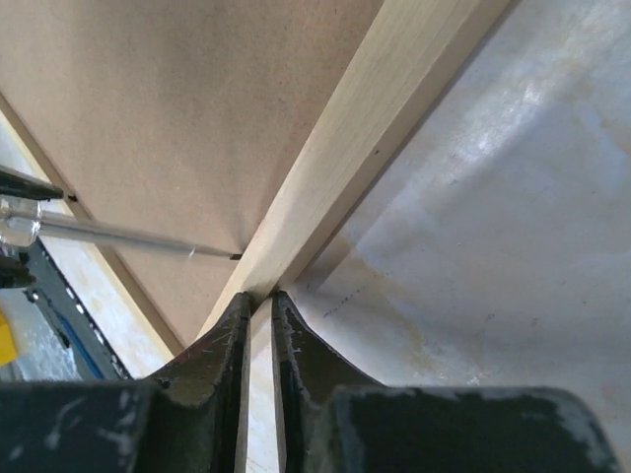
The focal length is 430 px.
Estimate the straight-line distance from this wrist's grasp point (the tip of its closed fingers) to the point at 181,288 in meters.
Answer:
0.061

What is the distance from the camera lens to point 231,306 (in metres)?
0.120

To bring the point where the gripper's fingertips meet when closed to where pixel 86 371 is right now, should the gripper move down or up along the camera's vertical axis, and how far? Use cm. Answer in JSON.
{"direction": "down", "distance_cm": 10.8}

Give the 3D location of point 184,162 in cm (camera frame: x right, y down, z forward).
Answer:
(-4.9, -2.8, 15.5)

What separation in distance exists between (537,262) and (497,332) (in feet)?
0.073

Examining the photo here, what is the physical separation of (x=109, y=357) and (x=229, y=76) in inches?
11.78

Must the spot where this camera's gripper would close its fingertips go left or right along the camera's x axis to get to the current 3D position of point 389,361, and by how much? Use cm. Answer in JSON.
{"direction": "right", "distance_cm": 4.1}

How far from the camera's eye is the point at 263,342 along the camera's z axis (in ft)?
0.356

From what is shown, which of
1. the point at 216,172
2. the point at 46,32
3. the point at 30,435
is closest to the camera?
the point at 30,435

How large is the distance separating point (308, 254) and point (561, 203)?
2.67 inches

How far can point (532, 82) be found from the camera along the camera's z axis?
8.4cm

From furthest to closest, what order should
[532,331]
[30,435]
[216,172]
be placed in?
1. [216,172]
2. [532,331]
3. [30,435]

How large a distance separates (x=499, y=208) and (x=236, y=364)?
6.6 cm

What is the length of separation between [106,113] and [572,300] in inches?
7.14

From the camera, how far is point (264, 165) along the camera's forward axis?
13.1 cm

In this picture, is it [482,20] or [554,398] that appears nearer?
[554,398]

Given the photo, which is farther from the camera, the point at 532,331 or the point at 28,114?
the point at 28,114

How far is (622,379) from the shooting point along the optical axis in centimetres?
9.5

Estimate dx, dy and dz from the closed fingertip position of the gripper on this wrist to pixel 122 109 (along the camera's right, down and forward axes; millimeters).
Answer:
(-62, -74, 21)

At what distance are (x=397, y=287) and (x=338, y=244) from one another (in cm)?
2.2

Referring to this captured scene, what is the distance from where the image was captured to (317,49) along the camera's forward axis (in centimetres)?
10.5

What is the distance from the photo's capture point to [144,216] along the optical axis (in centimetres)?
18.9

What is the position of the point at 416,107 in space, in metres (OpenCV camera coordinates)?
(0.021, -0.028, 0.094)

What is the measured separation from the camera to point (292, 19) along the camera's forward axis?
0.107 m

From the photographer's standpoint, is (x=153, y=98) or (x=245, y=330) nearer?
(x=245, y=330)

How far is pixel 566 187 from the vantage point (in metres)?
0.088

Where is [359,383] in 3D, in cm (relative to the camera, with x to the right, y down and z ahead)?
(0.7, 2.6, 7.5)
